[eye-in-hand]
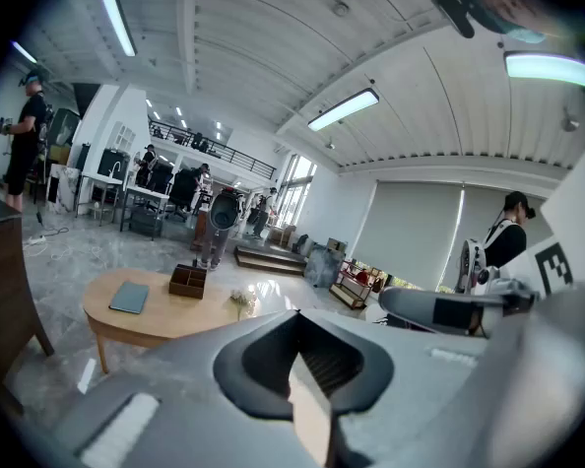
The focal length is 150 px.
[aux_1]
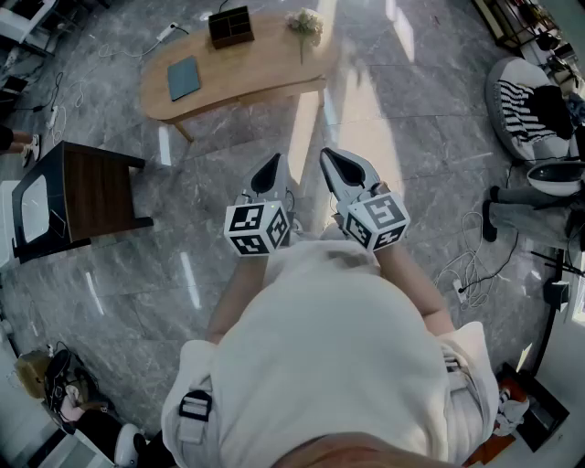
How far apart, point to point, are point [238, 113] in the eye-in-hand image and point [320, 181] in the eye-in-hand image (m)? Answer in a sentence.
In the real scene, point [238, 113] in the eye-in-hand image and point [320, 181] in the eye-in-hand image are separated by 2.68 metres, point to point.
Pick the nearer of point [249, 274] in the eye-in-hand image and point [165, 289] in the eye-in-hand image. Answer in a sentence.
Of point [249, 274] in the eye-in-hand image and point [165, 289] in the eye-in-hand image, the lower depth value goes to point [165, 289] in the eye-in-hand image.
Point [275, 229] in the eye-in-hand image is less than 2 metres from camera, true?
No
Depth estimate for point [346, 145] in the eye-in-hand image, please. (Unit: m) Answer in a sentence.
From the look of it, point [346, 145] in the eye-in-hand image is 2.57 metres from the camera.
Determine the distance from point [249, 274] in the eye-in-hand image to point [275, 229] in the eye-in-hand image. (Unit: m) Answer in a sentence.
A straight line from point [249, 274] in the eye-in-hand image to point [275, 229] in the eye-in-hand image would be 2.17 metres long.
